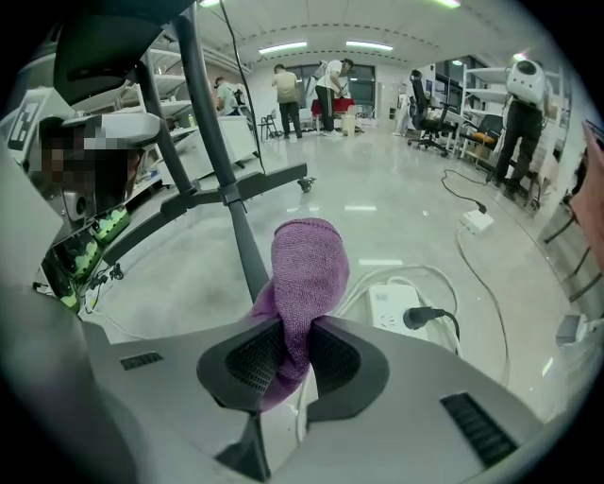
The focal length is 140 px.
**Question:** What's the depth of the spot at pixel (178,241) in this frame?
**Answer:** 44.0 cm

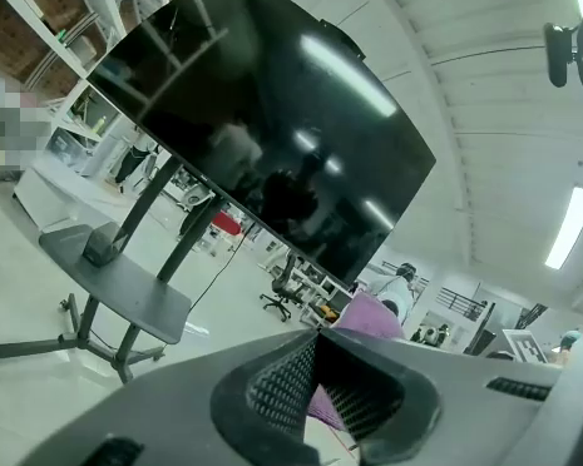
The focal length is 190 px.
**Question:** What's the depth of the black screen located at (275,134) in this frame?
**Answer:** 53.8 cm

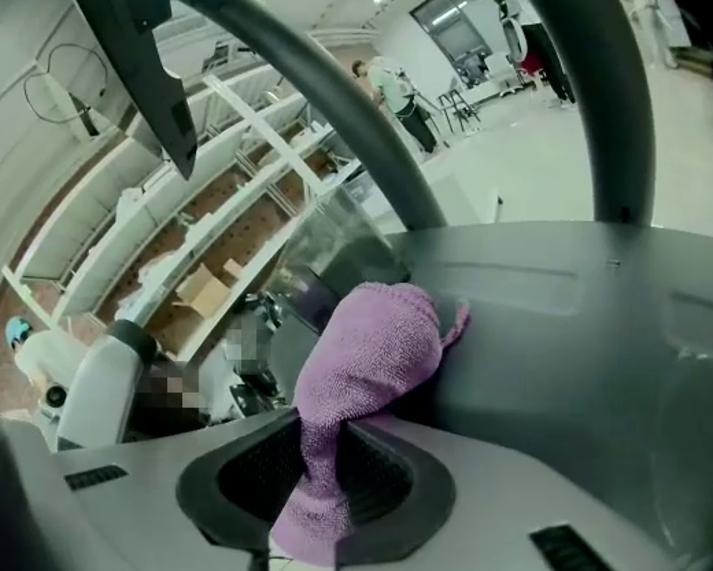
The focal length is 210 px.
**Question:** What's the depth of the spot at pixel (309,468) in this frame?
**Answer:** 8.1 cm

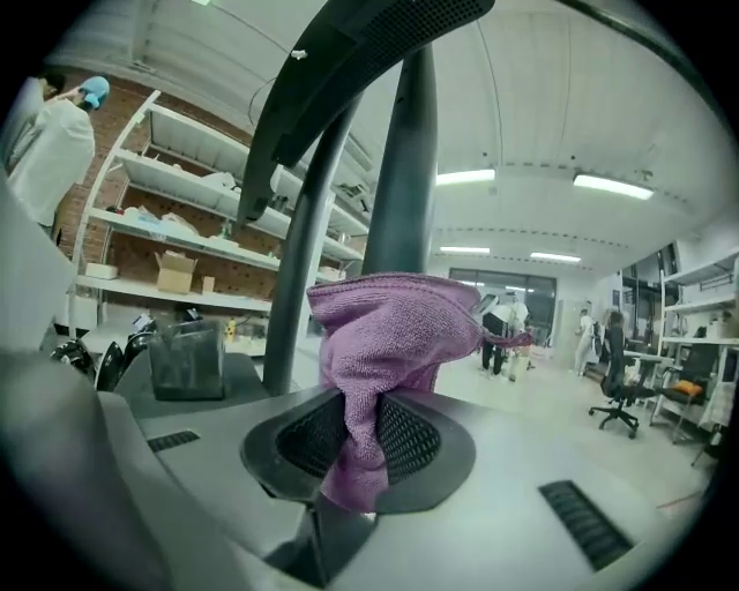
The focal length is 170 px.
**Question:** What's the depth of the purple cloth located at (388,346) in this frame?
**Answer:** 9.5 cm

